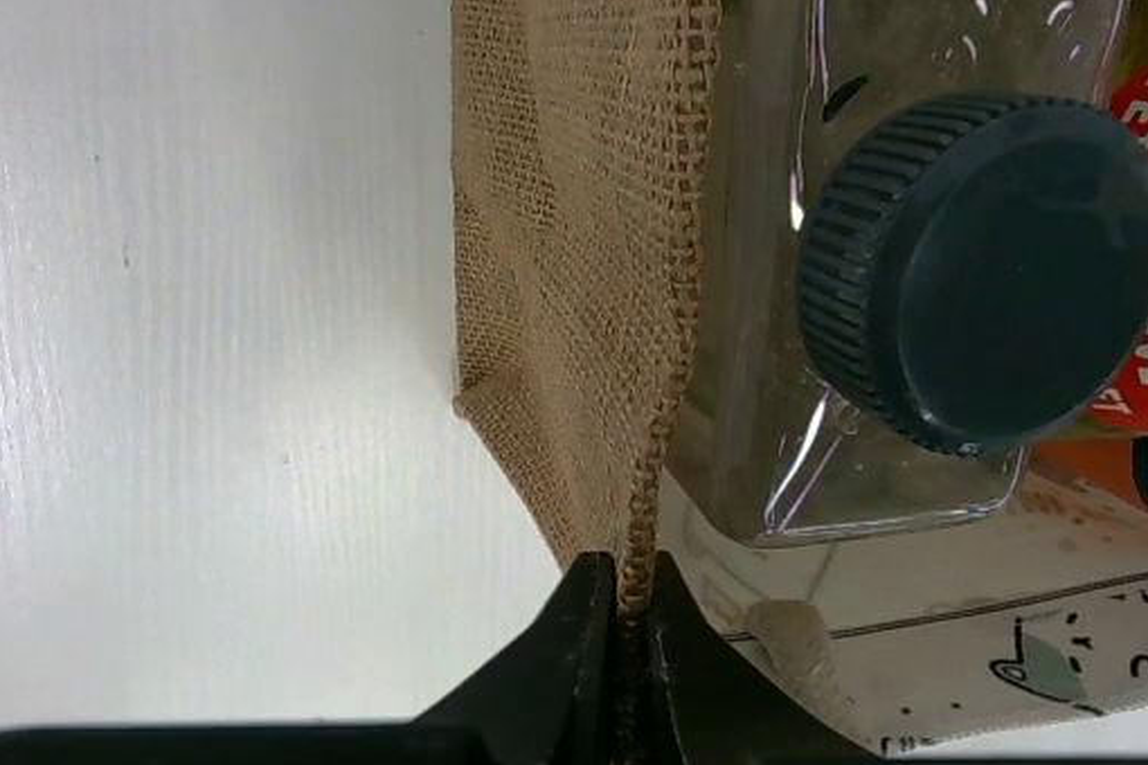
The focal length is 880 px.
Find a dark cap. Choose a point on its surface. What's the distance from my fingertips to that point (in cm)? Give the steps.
Where the fingertips would meet: at (624, 576), depth ≈ 14.9 cm
Dark cap: at (984, 246), depth ≈ 7.9 cm
Forward = object depth - fingertip depth = 7.9 - 14.9 = -7.0 cm
Right of the fingertips ≈ 3.2 cm
Down from the fingertips ≈ -3.9 cm
Total distance = √(forward² + right² + down²) = √((-7.0)² + 3.2² + (-3.9)²) = 8.6 cm
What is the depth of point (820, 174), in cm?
8.7
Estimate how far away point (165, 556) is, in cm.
25.6
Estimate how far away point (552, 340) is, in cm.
15.7
